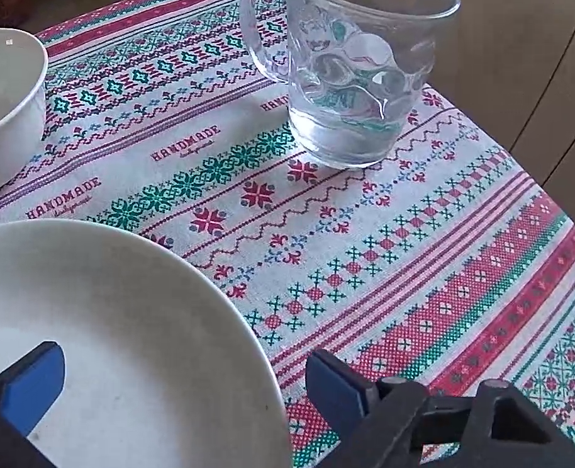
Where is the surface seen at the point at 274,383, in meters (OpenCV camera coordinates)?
(-0.003, 0.047, 0.143)

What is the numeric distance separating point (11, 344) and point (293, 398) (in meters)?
0.111

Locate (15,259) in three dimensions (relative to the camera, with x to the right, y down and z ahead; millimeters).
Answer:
(-100, 9, 152)

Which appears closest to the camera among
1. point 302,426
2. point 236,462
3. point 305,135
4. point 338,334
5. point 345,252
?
point 236,462

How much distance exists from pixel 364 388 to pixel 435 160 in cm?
18.6

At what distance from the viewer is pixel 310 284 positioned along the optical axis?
0.671ft

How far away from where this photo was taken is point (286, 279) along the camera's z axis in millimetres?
205

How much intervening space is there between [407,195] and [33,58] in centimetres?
20.8

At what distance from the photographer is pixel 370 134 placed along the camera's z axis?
0.224m

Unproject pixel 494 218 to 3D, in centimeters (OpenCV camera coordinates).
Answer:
(11.5, -0.9, 24.2)

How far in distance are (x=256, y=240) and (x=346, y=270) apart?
0.043 m

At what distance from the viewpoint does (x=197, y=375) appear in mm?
161

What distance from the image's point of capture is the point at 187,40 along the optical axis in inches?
11.70

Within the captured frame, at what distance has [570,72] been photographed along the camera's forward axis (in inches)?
23.85

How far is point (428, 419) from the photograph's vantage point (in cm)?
8.7

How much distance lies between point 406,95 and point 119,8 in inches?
9.46

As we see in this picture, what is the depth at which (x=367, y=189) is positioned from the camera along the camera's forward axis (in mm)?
242

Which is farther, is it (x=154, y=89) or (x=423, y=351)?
(x=154, y=89)

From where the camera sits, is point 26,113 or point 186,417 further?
point 26,113

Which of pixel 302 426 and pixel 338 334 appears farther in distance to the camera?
pixel 338 334

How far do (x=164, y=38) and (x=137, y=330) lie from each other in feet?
0.703

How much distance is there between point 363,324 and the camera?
198 millimetres

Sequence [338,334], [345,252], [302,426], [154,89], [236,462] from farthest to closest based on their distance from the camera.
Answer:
[154,89] > [345,252] > [338,334] > [302,426] > [236,462]
